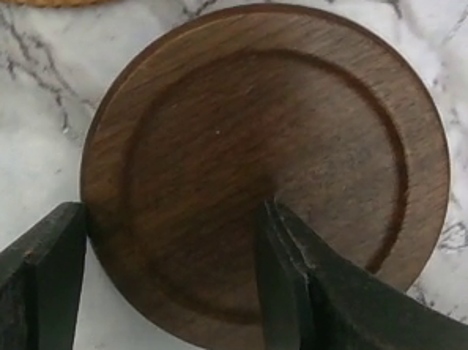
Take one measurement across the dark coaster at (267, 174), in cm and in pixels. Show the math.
Actual span ≈ 8.7 cm
Opposite edges: (93, 248), (429, 96)
Apparent span = sqrt((429 - 93)^2 + (248 - 96)^2) = 369 px
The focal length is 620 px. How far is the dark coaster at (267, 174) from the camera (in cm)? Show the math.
Distance from the camera = focal length * actual span / apparent span = 620 * 8.7 / 369 = 14.6 cm
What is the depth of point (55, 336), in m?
0.115
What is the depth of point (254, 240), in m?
0.152
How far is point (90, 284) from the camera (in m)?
0.163
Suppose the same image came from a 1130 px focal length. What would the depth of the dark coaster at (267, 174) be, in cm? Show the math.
Distance from the camera = focal length * actual span / apparent span = 1130 * 8.7 / 369 = 26.6 cm
